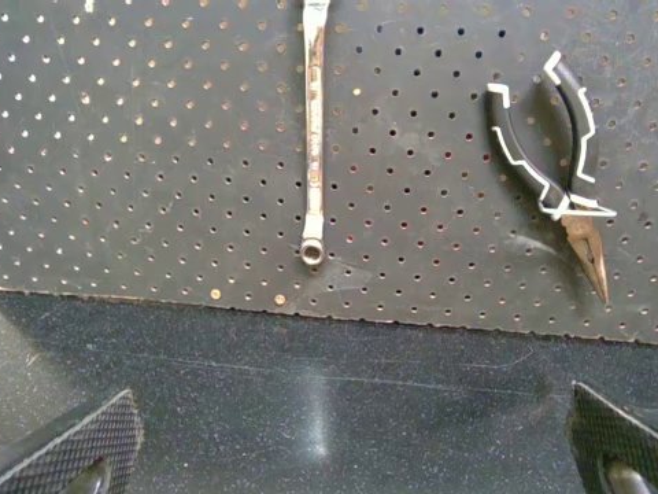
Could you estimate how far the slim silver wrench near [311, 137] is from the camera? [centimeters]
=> It's roughly 30.4 cm from the lens.
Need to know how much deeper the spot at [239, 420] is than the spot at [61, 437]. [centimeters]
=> About 19.6 cm further away.
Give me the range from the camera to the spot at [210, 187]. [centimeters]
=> 33.3 cm.
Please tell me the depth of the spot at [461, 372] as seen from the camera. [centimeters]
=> The spot at [461, 372] sits about 30.6 cm away.
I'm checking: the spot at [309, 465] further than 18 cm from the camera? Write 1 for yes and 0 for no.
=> 1
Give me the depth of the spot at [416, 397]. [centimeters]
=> I'd say 28.9 cm.
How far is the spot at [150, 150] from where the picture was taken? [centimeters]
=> The camera is 33.1 cm from the spot at [150, 150].
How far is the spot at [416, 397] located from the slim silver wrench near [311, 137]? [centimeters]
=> Estimated: 18.6 cm.
